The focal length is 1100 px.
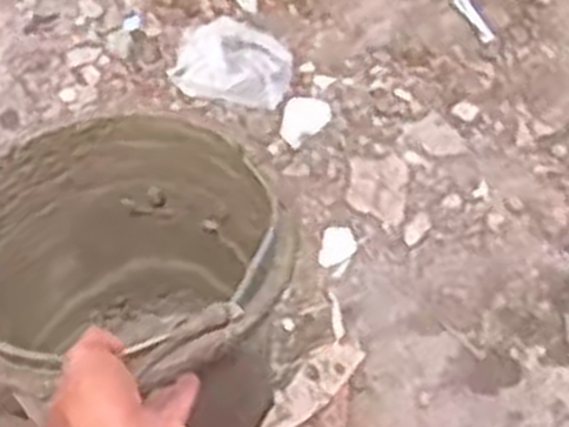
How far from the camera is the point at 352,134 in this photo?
5.709 feet

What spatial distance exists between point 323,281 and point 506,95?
1.385 feet

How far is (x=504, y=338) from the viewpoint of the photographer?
160.5 cm

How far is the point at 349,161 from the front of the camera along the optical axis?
5.637 feet

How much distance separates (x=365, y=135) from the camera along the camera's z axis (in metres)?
1.738

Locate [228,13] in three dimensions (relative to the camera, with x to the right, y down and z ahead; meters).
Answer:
(-0.095, -0.334, 1.838)

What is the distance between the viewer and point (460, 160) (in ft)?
5.707

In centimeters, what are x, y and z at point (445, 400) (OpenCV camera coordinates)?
(22.7, 26.4, 156.9)

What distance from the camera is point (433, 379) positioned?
1579mm

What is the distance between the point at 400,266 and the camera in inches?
65.20

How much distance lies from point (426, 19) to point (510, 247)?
0.408 metres

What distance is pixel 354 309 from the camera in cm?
163.1

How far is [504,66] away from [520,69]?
0.024 m

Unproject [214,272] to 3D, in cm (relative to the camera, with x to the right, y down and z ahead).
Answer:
(-6.2, 5.2, 97.1)

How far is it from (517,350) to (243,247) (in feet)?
2.551

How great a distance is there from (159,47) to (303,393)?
622mm

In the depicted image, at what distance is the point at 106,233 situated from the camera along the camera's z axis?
3.257ft
